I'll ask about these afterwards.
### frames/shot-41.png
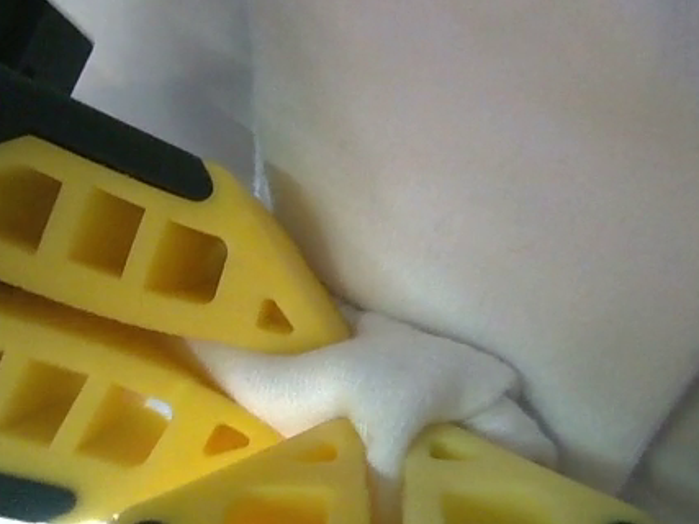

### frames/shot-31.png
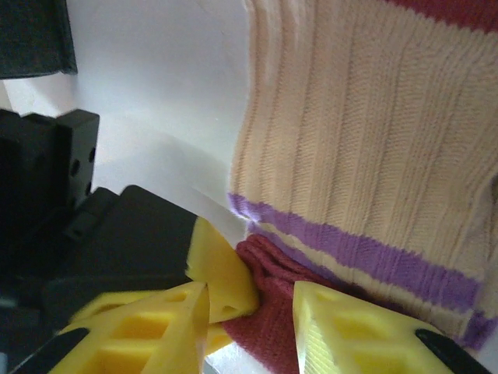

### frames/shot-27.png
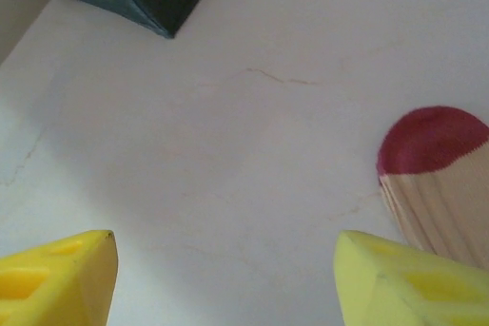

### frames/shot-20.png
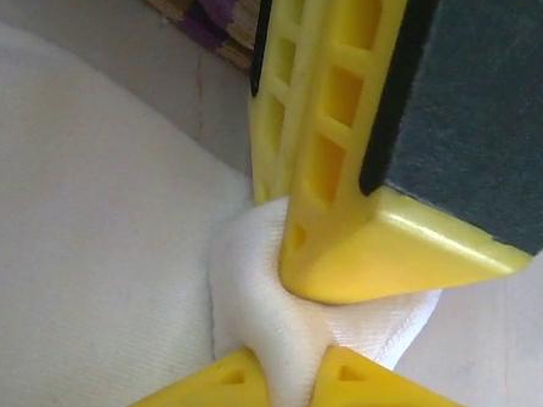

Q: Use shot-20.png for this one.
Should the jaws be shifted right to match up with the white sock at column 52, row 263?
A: no
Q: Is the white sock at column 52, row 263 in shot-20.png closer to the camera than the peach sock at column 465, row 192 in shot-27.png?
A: yes
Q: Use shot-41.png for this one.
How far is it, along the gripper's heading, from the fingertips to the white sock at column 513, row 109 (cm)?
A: 1.8
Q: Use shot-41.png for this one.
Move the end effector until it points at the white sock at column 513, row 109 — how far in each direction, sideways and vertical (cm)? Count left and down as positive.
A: [-1.7, -4.6]
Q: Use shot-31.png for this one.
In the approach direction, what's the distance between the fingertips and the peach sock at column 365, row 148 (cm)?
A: 1.2
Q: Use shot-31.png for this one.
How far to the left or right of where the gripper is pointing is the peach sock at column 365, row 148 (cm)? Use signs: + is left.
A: -3.1
